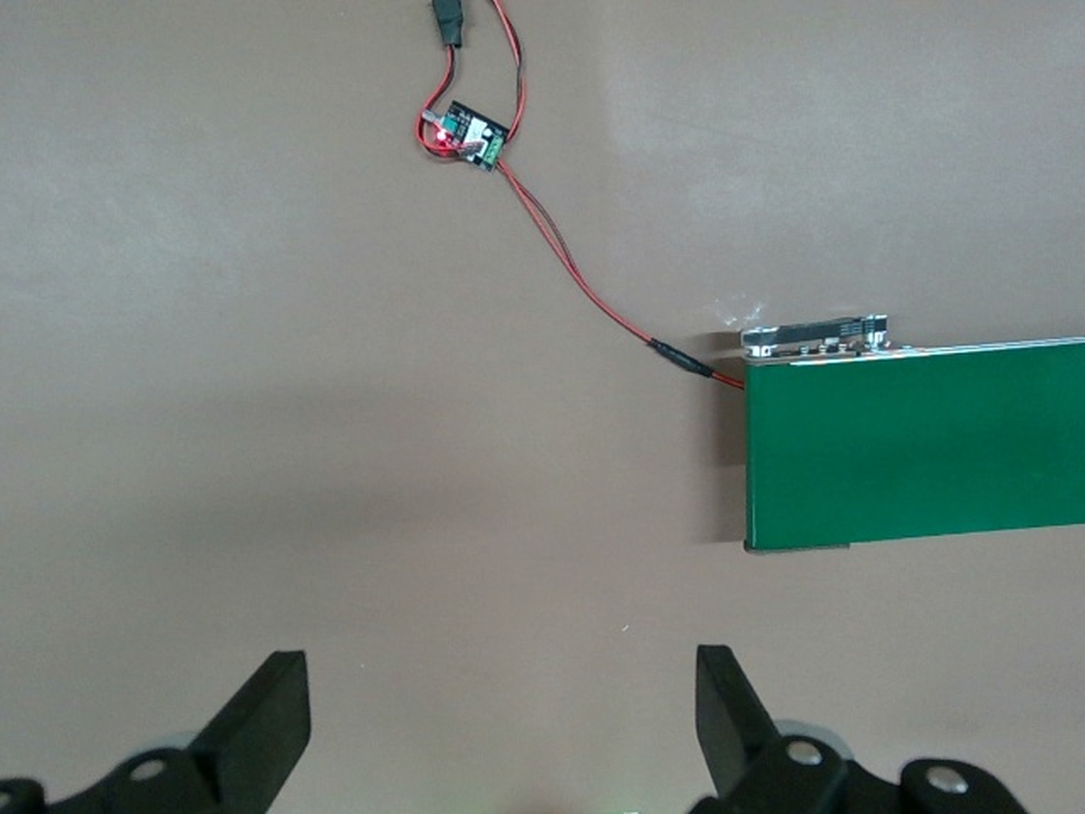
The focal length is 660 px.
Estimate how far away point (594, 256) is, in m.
0.536
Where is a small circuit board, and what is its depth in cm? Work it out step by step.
Pixel: (468, 131)
Edge pixels: (442, 119), (501, 152)
Apparent size = √((501 − 442)² + (152 − 119)²) = 68 px
Actual size ≈ 5.1 cm
Depth = focal length × actual size ÷ apparent size = 660 × 5.1 ÷ 68 = 49.5 cm
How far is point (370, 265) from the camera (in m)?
0.535
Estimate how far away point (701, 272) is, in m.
0.540
